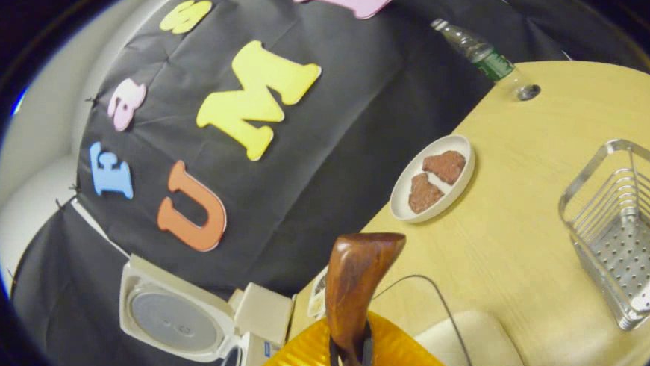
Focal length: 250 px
less depth (the point at (424, 248) vs the point at (257, 233)): The point at (424, 248)
the point at (394, 172) distance from lens: 66 centimetres
the point at (150, 198) distance from lens: 73 centimetres
the point at (165, 108) range from camera: 69 centimetres
depth at the point at (384, 116): 62 centimetres
viewer distance to the point at (205, 177): 73 centimetres
3D distance between the point at (384, 116) and the point at (205, 177): 59 centimetres
